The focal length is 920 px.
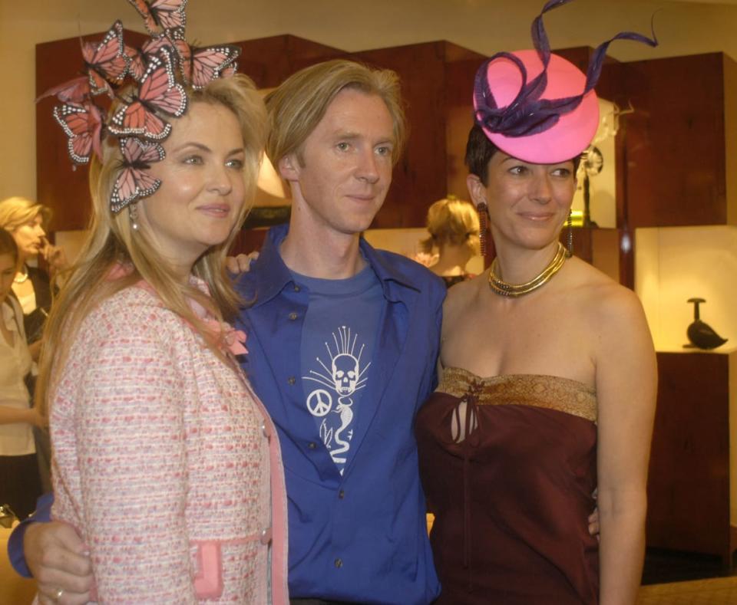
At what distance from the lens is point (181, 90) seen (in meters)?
1.67

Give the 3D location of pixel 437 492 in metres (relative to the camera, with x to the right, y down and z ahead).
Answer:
(0.16, 0.45, 2.18)

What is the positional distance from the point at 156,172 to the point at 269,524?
0.70 metres

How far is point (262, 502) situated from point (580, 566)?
0.79 m

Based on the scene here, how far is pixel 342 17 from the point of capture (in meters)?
7.07

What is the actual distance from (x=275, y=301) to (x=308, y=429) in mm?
327

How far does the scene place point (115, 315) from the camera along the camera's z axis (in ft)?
4.87

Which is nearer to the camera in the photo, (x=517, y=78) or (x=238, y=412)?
(x=238, y=412)

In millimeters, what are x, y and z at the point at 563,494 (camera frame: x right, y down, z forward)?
(433, 427, 2037)

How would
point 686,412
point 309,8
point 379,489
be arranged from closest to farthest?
point 379,489 → point 686,412 → point 309,8

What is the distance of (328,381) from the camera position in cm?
212

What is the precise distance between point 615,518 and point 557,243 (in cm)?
67

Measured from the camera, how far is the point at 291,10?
23.0ft

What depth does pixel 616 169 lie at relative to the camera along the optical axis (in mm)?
5926

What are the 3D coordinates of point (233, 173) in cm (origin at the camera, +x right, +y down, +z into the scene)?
(-26, -25, 179)

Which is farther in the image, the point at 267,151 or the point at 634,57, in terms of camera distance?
the point at 634,57

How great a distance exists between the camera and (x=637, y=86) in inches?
239

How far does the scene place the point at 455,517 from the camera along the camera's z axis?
7.00 feet

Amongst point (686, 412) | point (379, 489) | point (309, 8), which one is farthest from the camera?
point (309, 8)

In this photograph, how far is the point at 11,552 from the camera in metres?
1.81

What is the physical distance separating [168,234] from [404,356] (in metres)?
0.71

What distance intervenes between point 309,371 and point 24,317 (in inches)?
125
